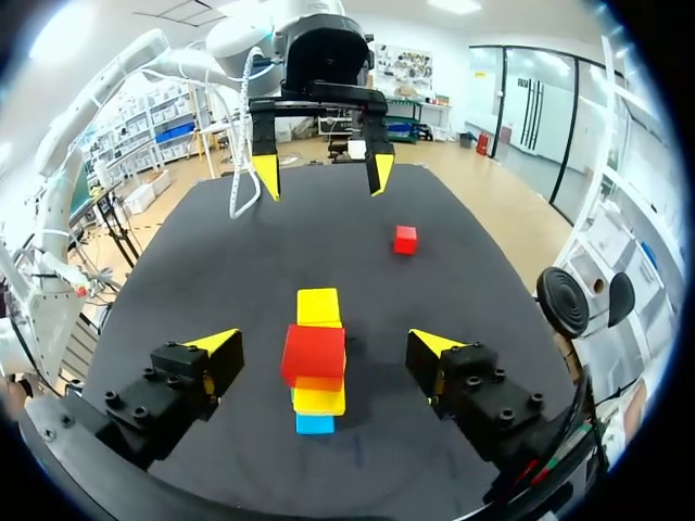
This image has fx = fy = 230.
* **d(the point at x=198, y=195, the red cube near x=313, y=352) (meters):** 0.55
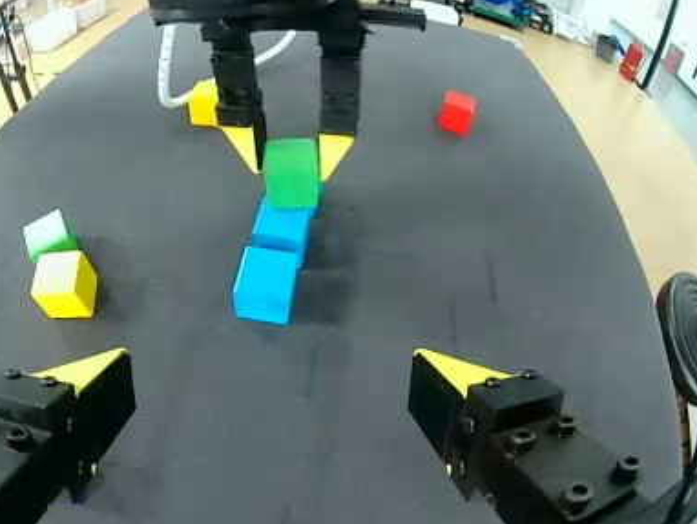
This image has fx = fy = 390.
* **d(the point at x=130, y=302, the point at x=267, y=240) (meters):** 0.09
